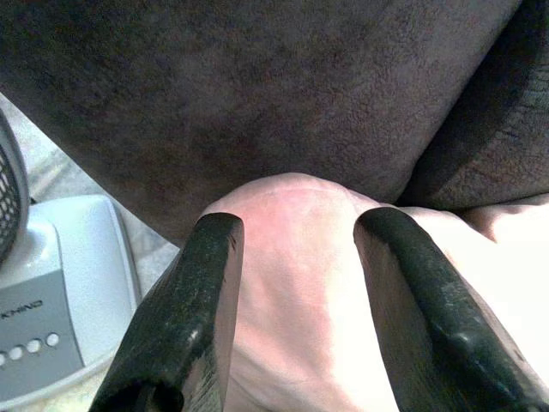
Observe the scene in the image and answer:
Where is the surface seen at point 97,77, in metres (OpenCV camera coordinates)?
(-0.067, -0.046, 0.129)

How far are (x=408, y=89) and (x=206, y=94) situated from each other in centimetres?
10.0

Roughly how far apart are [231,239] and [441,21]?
132 millimetres

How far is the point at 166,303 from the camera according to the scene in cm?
6.1

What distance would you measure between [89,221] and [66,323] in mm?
128

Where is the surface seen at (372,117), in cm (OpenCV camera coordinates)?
(5.0, -4.4, 18.1)

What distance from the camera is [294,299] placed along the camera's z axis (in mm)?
162

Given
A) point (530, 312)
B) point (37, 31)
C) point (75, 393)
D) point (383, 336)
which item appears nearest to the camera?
point (383, 336)

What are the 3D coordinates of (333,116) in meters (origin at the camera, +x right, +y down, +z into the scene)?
(0.028, -0.042, 0.171)

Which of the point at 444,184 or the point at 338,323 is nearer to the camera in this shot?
the point at 338,323

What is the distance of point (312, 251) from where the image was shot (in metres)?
0.165

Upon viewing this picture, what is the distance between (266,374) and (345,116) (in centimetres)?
13.7

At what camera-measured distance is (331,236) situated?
16.9 centimetres

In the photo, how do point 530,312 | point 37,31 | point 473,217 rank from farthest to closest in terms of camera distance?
point 473,217
point 530,312
point 37,31

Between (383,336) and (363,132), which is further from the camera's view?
(363,132)

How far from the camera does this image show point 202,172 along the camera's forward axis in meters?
0.181

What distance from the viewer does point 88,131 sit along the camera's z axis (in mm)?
155

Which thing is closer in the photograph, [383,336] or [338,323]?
[383,336]

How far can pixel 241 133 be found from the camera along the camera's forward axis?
0.165m

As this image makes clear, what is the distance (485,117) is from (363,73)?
8.9 cm

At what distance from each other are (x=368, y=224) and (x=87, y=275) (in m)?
0.423

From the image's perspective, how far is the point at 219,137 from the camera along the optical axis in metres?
0.164

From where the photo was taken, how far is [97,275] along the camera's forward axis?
42.5cm
